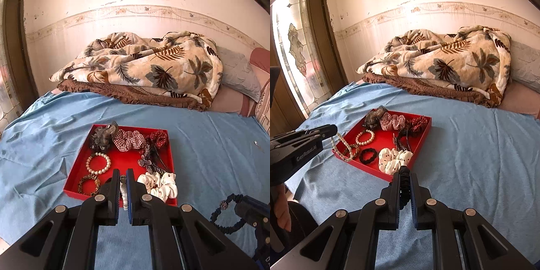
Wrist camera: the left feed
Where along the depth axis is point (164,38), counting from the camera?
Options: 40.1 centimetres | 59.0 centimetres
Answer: 59.0 centimetres
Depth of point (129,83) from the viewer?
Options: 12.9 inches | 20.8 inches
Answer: 20.8 inches
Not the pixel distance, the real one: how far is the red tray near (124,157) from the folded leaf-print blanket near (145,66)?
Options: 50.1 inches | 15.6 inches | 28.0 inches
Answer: 15.6 inches
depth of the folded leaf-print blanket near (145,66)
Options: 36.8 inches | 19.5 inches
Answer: 19.5 inches
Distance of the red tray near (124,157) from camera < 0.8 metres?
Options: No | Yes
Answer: Yes
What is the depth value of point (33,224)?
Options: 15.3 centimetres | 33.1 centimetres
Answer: 15.3 centimetres
